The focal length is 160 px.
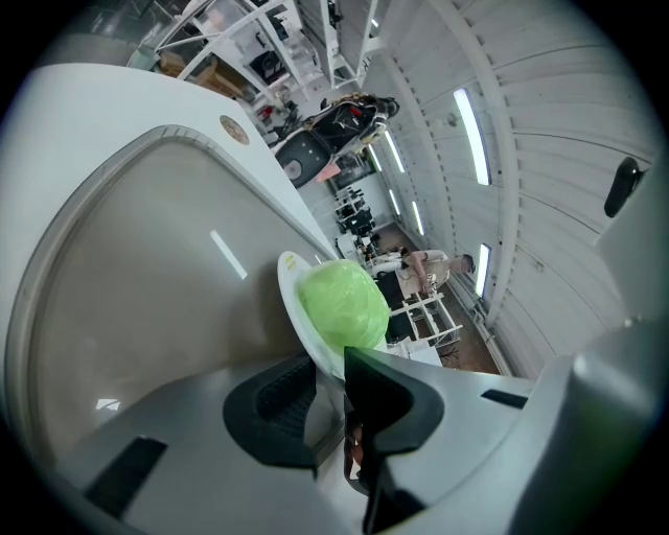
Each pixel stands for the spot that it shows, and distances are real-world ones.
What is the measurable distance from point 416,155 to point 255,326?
5.043 m

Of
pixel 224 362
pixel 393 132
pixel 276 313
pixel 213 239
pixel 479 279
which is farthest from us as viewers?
pixel 393 132

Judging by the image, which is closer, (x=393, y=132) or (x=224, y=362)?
(x=224, y=362)

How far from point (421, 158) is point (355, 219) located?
2.614 metres

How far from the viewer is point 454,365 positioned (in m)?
2.662

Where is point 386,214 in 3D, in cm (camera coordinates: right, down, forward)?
(188.1, -194.7, 530.3)

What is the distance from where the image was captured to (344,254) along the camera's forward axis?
3.877 metres

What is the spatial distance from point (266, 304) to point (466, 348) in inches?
175.33

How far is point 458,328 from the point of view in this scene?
2.768 meters

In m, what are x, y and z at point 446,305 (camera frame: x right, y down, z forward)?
(3.091, 0.991, 3.716)

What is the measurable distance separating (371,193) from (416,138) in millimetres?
2432

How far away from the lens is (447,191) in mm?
2951

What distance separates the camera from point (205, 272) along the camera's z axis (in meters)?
0.086

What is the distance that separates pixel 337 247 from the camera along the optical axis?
3.831 meters

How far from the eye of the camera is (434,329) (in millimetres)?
3092

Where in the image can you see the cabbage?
(341, 301)

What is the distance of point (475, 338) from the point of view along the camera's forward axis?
280.7 centimetres

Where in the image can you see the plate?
(292,303)

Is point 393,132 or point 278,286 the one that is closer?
point 278,286
